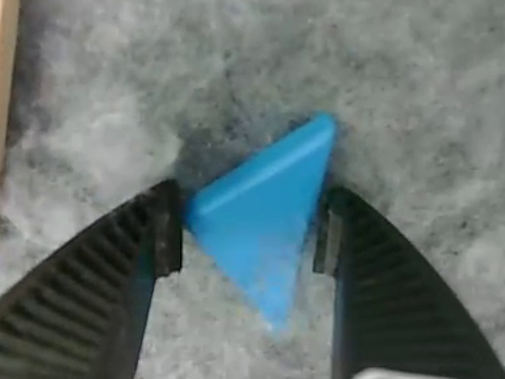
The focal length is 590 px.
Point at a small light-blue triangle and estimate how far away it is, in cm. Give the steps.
Location: (262, 208)
Opposite edges: (194, 194), (310, 225)
Span in pixels = sqrt((310 - 194)^2 + (225 - 194)^2) = 120 px
True span: about 2.3 cm
Distance from the camera = focal length * true span / span in pixels = 590 * 2.3 / 120 = 11.3 cm
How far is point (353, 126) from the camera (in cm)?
11.1
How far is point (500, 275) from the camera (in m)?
0.125
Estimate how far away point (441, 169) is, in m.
0.114
